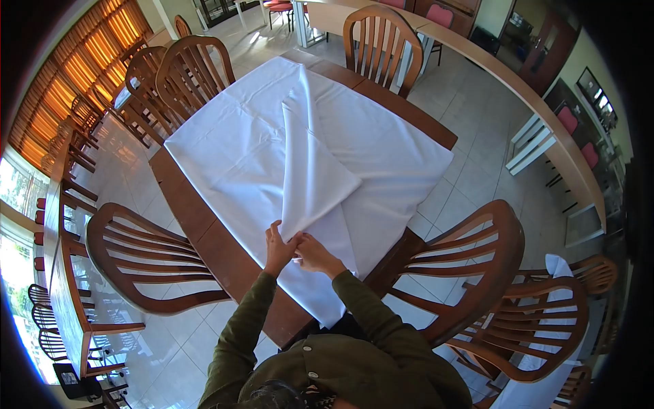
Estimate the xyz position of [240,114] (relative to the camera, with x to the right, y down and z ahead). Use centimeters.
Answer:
(-32.2, -39.7, 75.4)

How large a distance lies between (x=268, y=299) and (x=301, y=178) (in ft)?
1.202

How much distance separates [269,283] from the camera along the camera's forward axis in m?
0.402

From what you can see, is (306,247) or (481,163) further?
(481,163)

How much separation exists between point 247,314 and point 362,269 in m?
0.326

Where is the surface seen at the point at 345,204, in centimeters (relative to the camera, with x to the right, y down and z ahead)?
(7.5, -1.9, 60.7)

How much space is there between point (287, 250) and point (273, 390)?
1.020 feet

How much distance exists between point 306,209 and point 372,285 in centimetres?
48.1

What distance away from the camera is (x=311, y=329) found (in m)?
0.522

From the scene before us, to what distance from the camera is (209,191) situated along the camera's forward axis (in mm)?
644

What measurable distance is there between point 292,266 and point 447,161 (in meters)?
0.627

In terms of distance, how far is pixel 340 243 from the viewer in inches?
22.57

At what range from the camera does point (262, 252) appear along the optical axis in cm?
56.8

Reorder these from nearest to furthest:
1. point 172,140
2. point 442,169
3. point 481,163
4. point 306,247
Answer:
1. point 306,247
2. point 442,169
3. point 172,140
4. point 481,163

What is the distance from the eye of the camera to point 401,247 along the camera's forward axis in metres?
0.870

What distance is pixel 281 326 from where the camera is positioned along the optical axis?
528 mm

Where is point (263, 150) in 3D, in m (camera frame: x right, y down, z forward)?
(-0.191, -0.209, 0.687)

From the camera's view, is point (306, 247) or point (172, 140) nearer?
point (306, 247)

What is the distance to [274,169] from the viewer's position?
656 mm

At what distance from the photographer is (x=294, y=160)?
647mm

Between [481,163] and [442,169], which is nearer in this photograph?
[442,169]

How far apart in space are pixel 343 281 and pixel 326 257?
2.88 inches

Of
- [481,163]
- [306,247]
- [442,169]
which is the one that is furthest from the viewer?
[481,163]
